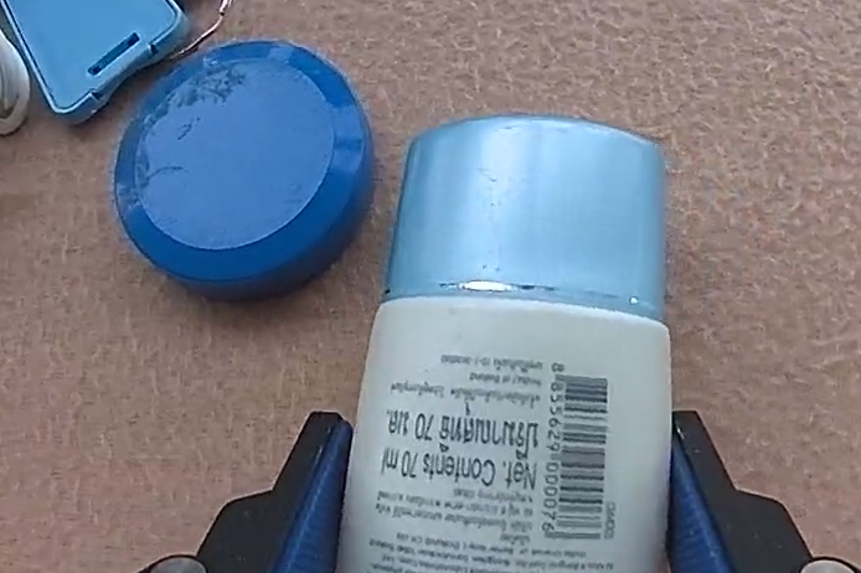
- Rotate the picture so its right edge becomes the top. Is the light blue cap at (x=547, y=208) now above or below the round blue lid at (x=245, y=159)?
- Above
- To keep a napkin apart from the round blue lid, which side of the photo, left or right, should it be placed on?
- Right
